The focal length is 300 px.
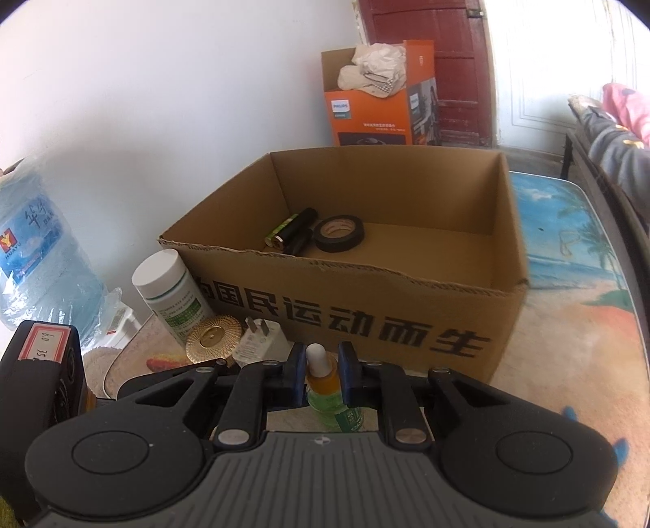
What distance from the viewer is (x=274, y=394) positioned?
8.7cm

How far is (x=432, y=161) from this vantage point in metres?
0.297

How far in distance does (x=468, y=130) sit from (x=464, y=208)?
168.6cm

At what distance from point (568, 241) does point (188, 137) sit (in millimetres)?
989

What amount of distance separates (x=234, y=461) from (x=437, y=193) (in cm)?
33.4

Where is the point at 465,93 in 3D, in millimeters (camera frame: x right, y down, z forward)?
(853, -1092, 1423)

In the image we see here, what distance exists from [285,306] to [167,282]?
98 mm

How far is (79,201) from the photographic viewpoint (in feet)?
1.909

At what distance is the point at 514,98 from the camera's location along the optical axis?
4.143ft

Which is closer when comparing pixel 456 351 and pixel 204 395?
pixel 204 395

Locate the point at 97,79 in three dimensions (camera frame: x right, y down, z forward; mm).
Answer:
(-598, -522, 503)

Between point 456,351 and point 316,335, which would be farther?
point 316,335

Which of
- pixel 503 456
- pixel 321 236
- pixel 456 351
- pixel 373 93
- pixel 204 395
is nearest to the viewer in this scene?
pixel 503 456

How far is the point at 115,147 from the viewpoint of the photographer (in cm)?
62.9

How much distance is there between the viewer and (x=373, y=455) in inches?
2.05

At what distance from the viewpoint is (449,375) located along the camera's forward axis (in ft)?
0.268

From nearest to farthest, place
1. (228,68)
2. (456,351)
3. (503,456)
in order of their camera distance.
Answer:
(503,456) < (456,351) < (228,68)

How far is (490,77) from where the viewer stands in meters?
1.261

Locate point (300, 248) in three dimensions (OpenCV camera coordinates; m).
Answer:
(-0.027, -0.035, 0.373)

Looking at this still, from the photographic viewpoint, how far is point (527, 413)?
5.8 centimetres

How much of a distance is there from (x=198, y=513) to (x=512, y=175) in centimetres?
55.8

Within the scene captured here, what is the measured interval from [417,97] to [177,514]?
4.526ft

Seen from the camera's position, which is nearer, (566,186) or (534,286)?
(534,286)
